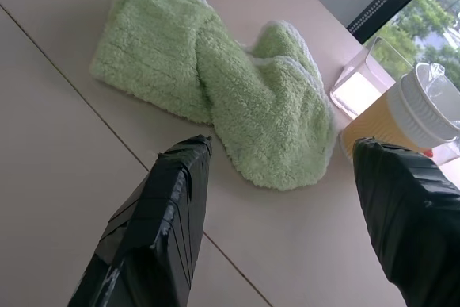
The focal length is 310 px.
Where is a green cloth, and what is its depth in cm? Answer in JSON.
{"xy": [214, 82], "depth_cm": 22.4}
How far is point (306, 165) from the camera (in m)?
0.251
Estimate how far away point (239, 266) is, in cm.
19.4
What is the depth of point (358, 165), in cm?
9.8
